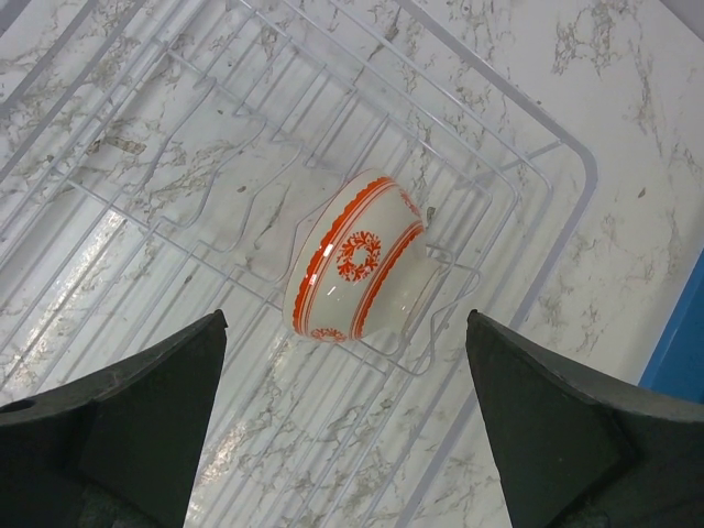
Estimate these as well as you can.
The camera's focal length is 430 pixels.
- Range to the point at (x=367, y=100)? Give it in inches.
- 13.8 in.
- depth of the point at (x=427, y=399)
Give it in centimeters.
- 36.4 cm.
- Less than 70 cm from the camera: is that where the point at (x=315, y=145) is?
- Yes.
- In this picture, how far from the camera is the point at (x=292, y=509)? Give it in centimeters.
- 33.7 cm.
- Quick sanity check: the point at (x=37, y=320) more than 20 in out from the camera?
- No.
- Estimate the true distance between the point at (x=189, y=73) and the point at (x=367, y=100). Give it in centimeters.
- 13.8 cm.
